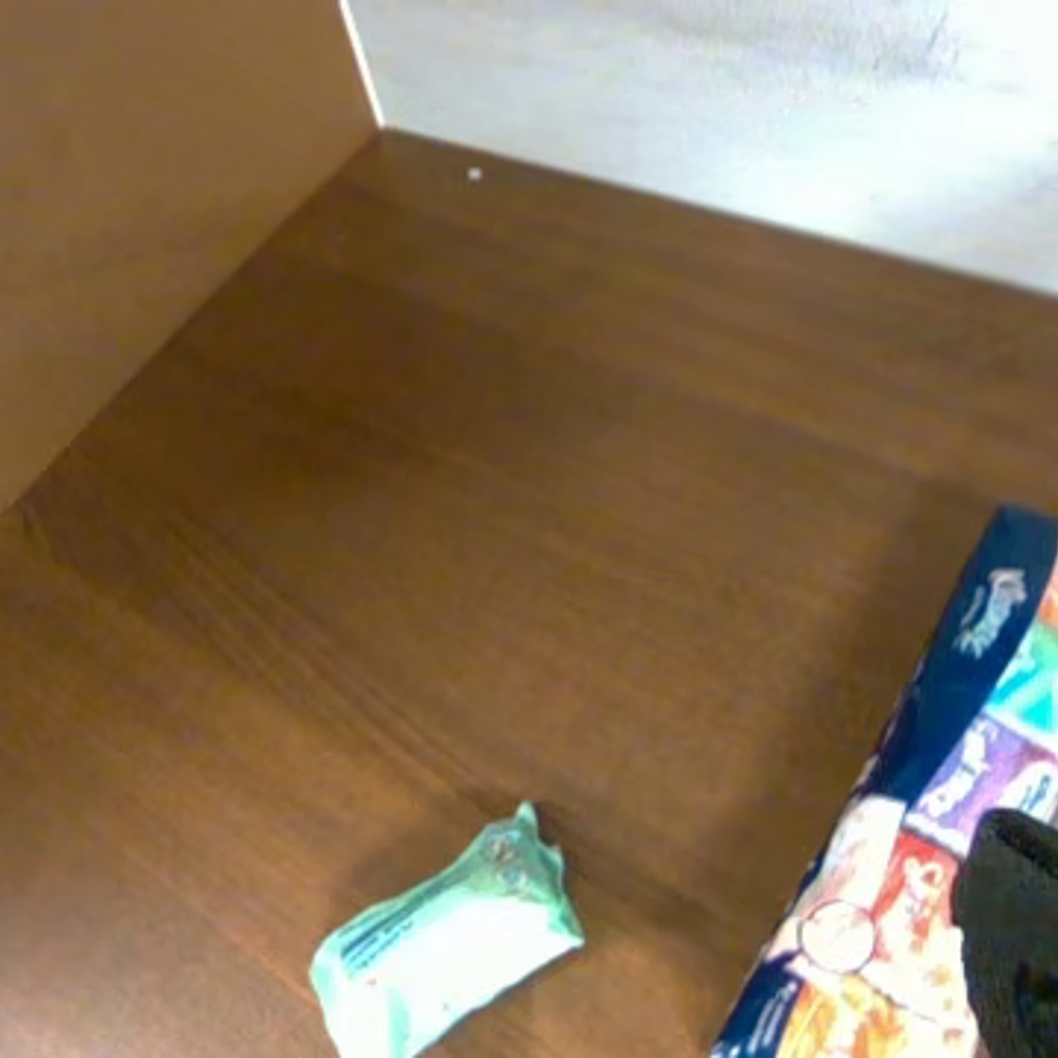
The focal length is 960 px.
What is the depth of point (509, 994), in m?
0.402
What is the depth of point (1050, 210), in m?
0.509
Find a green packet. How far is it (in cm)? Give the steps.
Position in the image: (442, 938)
Edge pixels: (409, 891), (484, 1003)
Size in pixels = sqrt((484 - 409)^2 + (1003 - 891)^2) = 135 px
Physical size: about 5.4 cm
Distance = focal length * physical size / size in pixels = 960 * 5.4 / 135 = 38.4 cm
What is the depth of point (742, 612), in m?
0.477
